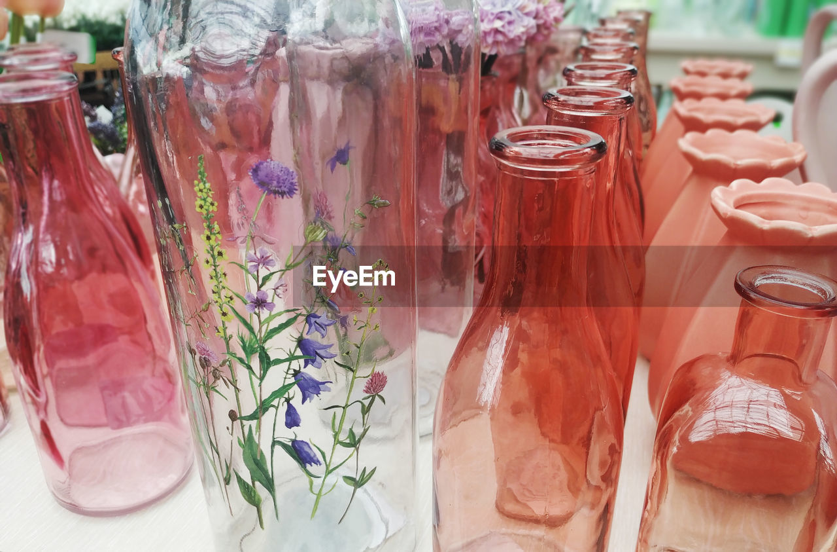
The longest visible dimension of the glass bottle mouth at (547,147) is 48 millimeters.
The picture puts the glass bottle mouth at (547,147) at a depth of 364 millimeters.
